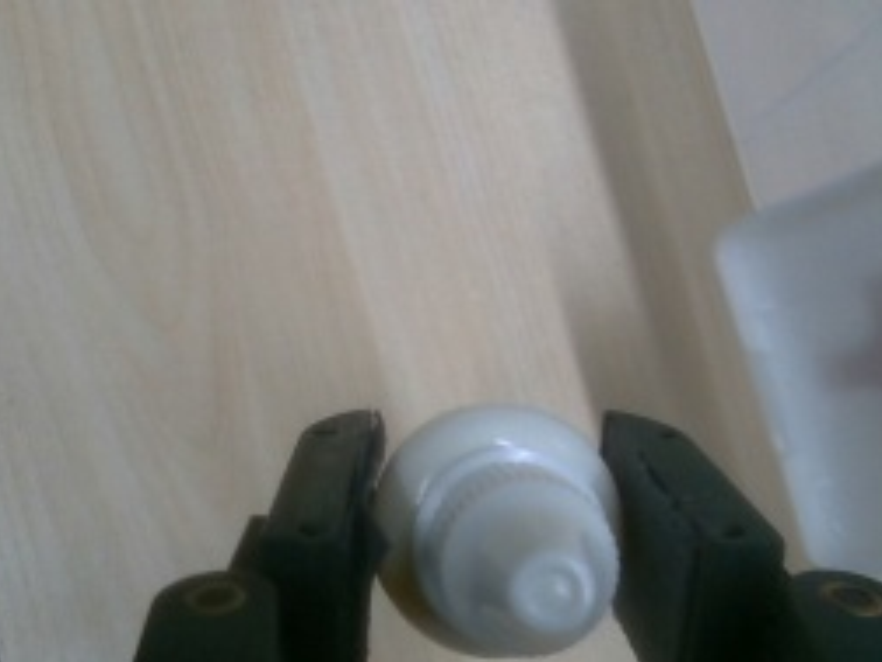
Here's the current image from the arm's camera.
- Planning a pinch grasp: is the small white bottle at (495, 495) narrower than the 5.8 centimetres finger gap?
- yes
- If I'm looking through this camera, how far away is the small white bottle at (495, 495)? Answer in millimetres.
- The estimated depth of the small white bottle at (495, 495) from the camera is 81 millimetres.
